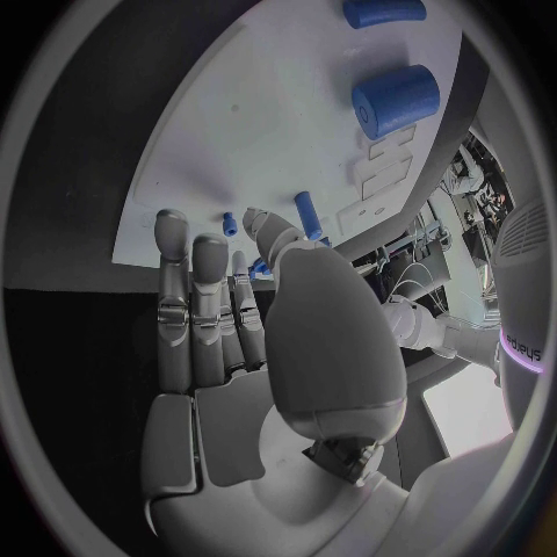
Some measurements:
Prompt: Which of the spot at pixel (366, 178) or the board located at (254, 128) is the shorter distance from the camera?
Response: The board located at (254, 128) is nearer the lens.

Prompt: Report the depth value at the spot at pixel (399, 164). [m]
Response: About 0.120 metres.

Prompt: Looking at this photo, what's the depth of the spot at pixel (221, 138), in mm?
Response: About 77 millimetres.

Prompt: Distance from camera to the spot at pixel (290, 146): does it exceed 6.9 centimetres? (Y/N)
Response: Y

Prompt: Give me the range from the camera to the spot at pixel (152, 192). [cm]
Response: The camera is 7.9 centimetres from the spot at pixel (152, 192).

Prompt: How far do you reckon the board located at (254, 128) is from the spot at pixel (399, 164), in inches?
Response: Approximately 6.1 inches.

